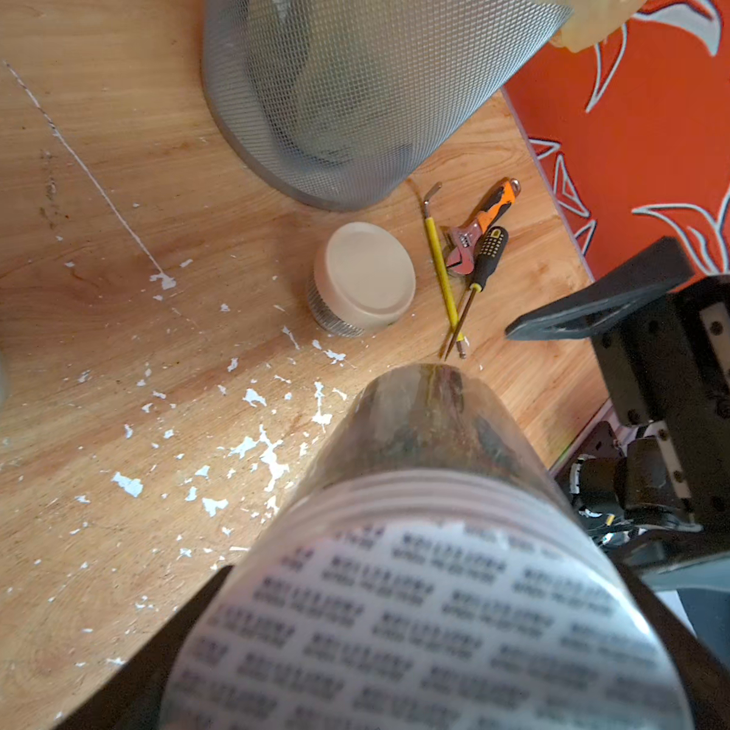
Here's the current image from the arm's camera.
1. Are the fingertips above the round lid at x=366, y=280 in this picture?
no
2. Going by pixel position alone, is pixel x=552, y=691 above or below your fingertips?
below
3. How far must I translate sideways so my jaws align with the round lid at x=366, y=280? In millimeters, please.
left 42 millimeters
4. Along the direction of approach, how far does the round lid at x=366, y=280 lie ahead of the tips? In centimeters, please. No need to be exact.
25 centimeters
